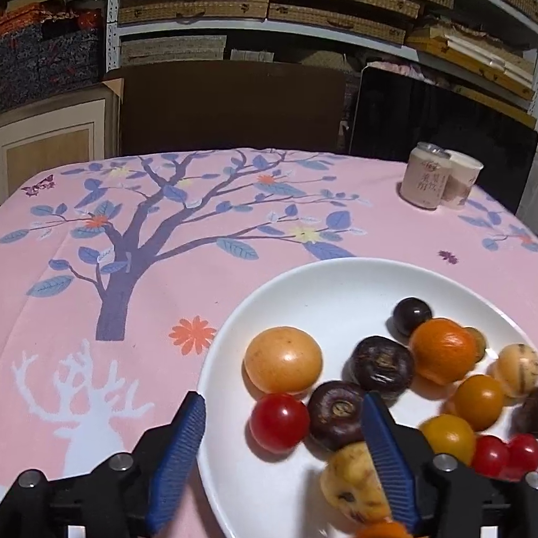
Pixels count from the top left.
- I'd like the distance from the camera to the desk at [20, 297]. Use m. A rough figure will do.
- 0.22 meters
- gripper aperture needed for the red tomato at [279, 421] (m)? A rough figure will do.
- 0.03 meters
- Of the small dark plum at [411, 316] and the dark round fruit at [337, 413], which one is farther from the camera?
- the small dark plum
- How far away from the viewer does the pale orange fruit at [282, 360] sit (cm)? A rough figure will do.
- 17 centimeters
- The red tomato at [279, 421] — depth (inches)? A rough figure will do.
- 6 inches
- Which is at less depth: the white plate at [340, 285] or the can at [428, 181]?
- the white plate
